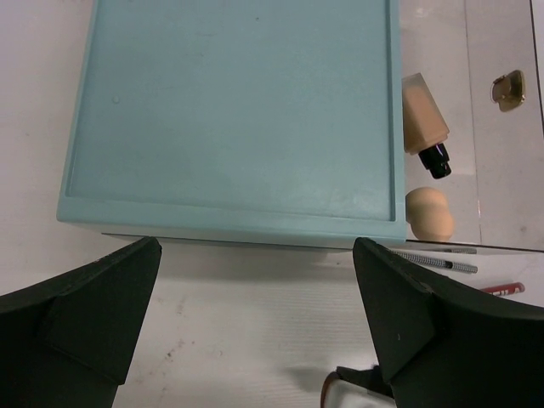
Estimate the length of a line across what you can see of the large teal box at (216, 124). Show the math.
Physical size ~ 22.8 cm
Edges: (73, 124), (401, 124)
Size in the image = 401 - 73 = 328 px
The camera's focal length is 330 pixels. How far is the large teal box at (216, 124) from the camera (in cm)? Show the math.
Depth = focal length * physical size / size in the image = 330 * 22.8 / 328 = 22.9 cm
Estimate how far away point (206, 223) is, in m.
0.214
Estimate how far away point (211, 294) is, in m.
0.362
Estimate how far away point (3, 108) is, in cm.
36.3
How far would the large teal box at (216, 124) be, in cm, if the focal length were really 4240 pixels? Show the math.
Depth = focal length * physical size / size in the image = 4240 * 22.8 / 328 = 294.7 cm
